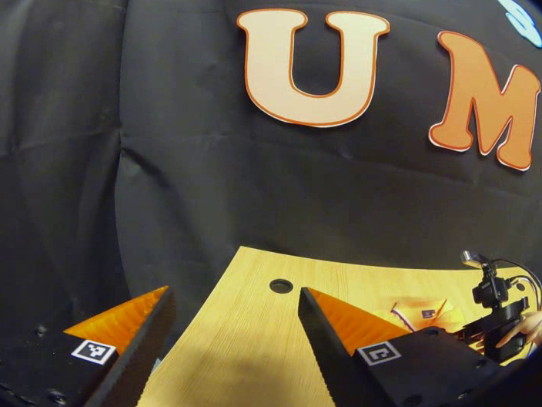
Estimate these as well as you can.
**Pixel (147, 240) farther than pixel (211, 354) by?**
29.1 cm

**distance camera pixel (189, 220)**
64.0 cm

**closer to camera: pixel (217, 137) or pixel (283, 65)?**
pixel (283, 65)

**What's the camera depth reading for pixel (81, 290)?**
44.7 cm

